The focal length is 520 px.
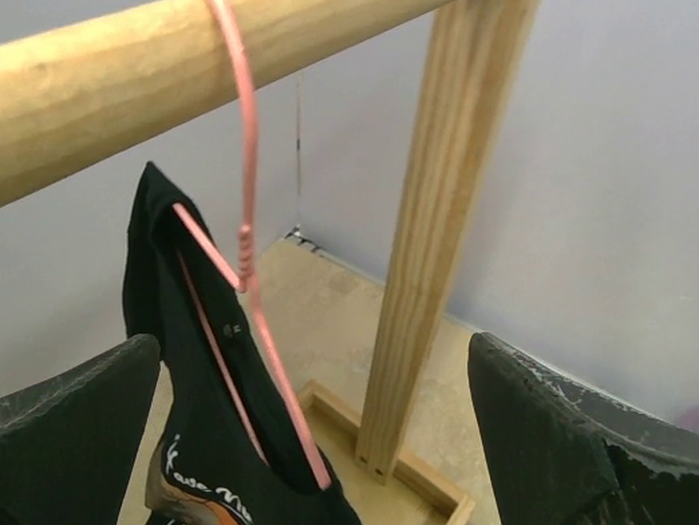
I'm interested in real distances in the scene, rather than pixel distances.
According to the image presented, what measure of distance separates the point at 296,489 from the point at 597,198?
52.3cm

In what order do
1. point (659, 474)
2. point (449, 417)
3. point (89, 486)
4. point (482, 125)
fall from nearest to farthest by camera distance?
1. point (659, 474)
2. point (89, 486)
3. point (482, 125)
4. point (449, 417)

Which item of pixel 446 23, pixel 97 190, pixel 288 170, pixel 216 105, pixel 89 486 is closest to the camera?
pixel 89 486

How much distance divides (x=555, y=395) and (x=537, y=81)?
55.6 cm

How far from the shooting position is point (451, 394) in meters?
0.706

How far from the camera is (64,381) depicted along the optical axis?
0.340 ft

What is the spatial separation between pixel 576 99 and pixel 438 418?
0.417m

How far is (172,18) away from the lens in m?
0.117

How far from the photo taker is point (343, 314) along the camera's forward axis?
0.794 metres

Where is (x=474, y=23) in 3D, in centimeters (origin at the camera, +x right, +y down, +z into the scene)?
(6.0, -11.5, 25.0)

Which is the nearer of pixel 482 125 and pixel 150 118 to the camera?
pixel 150 118

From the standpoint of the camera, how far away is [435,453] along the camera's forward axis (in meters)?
0.646

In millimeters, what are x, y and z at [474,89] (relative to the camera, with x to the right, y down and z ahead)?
(65, -90, 270)

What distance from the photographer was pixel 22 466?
0.271 feet

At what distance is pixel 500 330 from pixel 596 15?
0.465 metres

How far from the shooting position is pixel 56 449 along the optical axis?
0.093m

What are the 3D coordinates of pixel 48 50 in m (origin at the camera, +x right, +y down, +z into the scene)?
(-0.059, -0.042, 0.101)

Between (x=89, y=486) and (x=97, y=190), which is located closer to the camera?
(x=89, y=486)

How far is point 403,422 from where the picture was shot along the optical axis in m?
0.507

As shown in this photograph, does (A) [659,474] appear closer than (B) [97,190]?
Yes

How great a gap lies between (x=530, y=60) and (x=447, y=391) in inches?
16.73

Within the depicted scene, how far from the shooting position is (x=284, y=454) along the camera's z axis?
0.240 meters

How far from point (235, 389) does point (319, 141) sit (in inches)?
23.39
